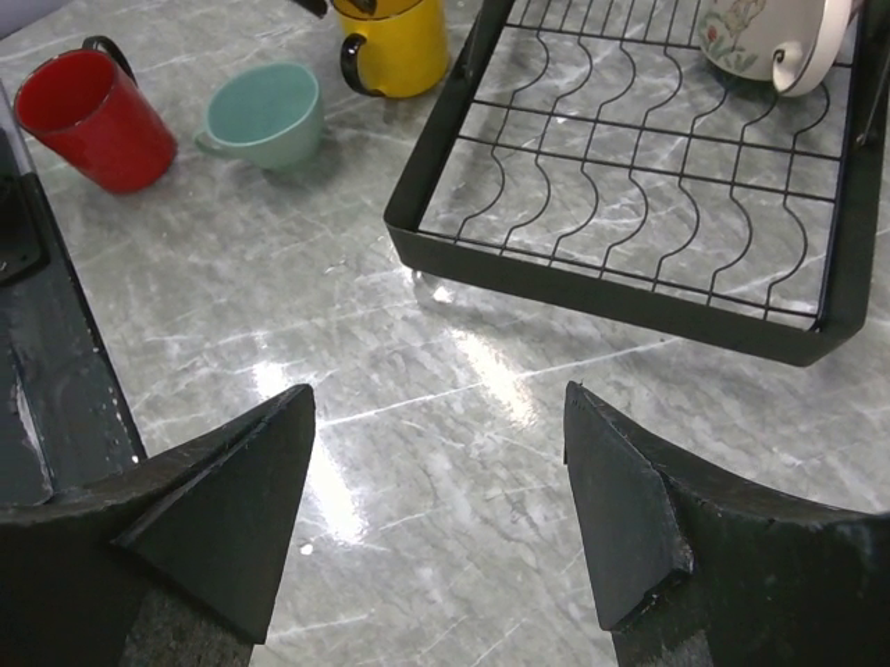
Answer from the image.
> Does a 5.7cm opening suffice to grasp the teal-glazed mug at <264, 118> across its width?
no
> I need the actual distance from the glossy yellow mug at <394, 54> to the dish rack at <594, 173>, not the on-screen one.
approx. 18.7cm
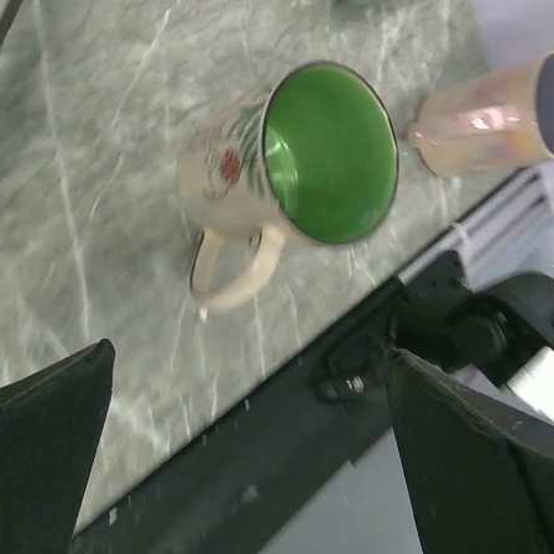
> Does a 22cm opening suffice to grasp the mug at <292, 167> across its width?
yes
